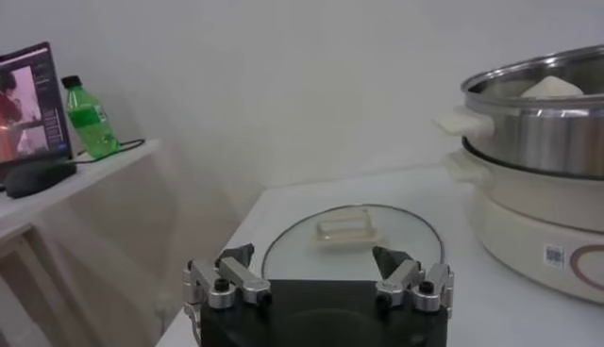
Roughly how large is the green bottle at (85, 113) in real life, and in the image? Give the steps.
Actual size ~ 16.6 cm
Edges: (67, 76), (106, 154)
Size in pixels = sqrt((106 - 67)**2 + (154 - 76)**2) = 87 px
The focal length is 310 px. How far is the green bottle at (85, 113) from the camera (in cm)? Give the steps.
Depth = focal length * actual size / size in pixels = 310 * 16.6 / 87 = 59.1 cm
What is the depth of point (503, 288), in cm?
36.8
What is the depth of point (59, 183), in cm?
52.4
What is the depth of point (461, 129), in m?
0.339
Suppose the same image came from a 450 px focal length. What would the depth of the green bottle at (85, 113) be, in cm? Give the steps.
Depth = focal length * actual size / size in pixels = 450 * 16.6 / 87 = 85.9 cm
